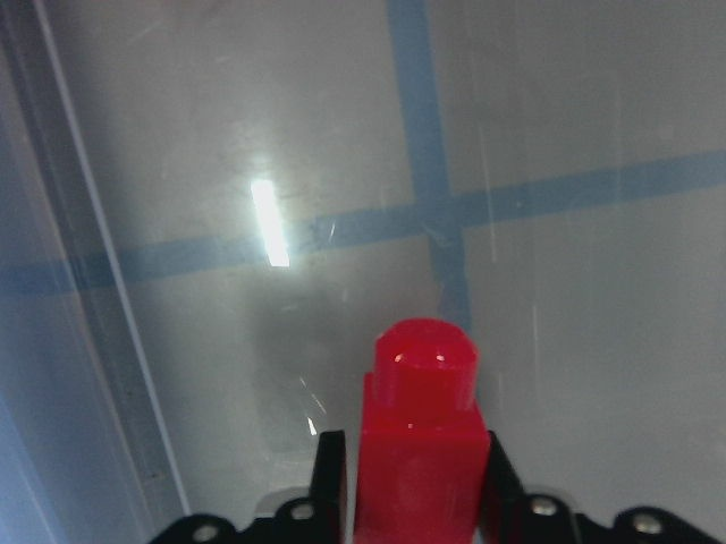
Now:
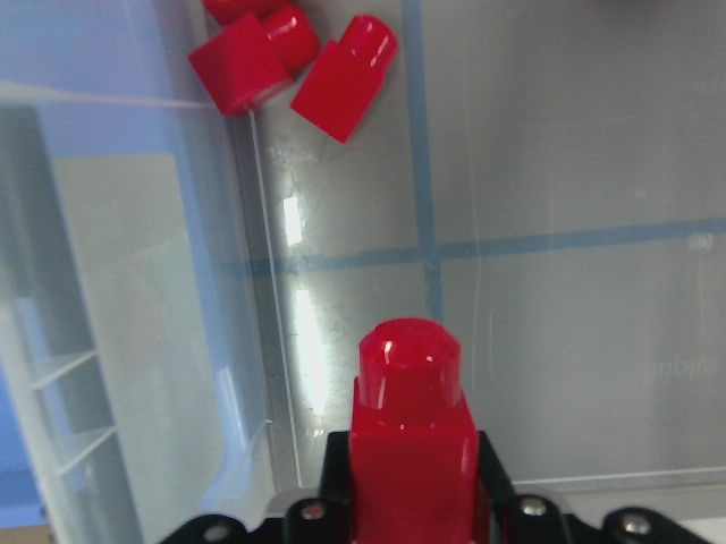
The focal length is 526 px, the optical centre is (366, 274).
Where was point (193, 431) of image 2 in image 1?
out of view
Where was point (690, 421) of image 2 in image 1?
out of view
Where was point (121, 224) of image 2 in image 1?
out of view
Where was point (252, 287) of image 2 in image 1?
[82, 311]
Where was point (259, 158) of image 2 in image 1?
[47, 31]
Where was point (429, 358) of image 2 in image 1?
moved
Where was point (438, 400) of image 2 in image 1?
moved
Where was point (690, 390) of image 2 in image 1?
out of view
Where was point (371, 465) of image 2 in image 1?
on the gripper
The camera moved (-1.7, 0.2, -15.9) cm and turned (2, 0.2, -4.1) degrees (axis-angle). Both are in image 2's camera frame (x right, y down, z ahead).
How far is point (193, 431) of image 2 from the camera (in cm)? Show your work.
Same point in image 1: out of view, so can't triangulate
Estimated depth ≈ 23.3 cm
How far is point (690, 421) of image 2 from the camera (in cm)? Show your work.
Same point in image 1: out of view, so can't triangulate
Estimated depth ≈ 32.9 cm
